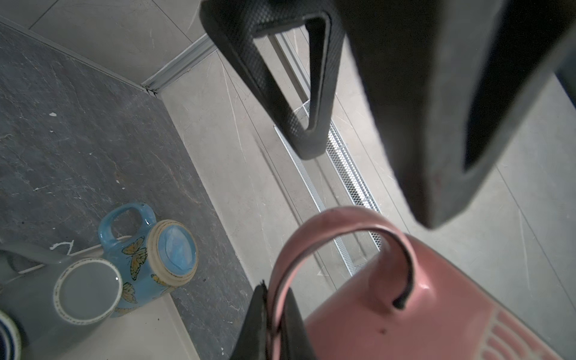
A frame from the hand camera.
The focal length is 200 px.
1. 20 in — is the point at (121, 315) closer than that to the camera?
Yes.
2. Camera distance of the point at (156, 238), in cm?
24.8 cm.
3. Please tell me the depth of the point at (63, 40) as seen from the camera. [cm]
45.2 cm.
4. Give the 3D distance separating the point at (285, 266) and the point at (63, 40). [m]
0.690 m.
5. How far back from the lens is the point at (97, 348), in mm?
240 mm.
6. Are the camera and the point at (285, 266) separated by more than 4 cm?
Yes.
